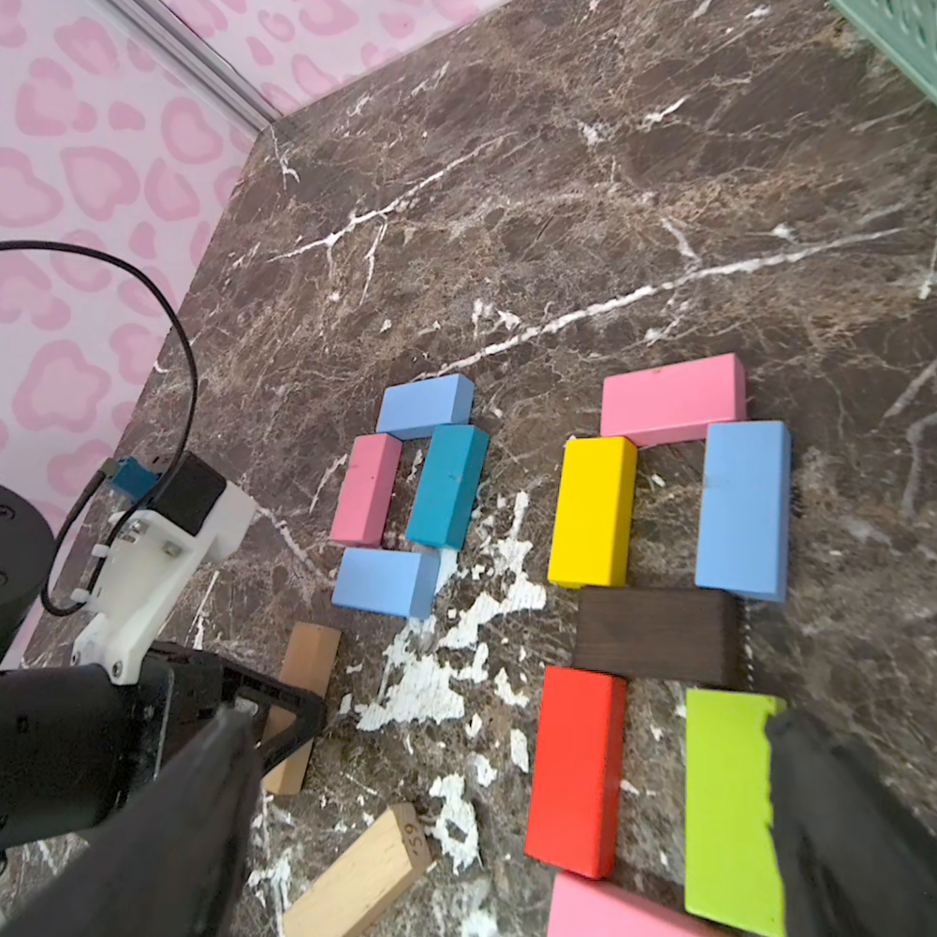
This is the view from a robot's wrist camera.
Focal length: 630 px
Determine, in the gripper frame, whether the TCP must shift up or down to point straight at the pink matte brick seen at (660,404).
down

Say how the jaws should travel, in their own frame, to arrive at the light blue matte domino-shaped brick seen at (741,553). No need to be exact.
8 cm to the right, 6 cm down, 12 cm forward

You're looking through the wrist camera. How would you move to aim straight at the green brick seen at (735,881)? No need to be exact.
7 cm to the right, 12 cm down

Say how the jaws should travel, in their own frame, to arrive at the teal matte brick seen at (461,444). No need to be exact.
3 cm to the left, 9 cm down, 22 cm forward

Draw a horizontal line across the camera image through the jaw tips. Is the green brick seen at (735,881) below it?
yes

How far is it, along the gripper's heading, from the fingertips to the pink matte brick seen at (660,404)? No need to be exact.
18 cm

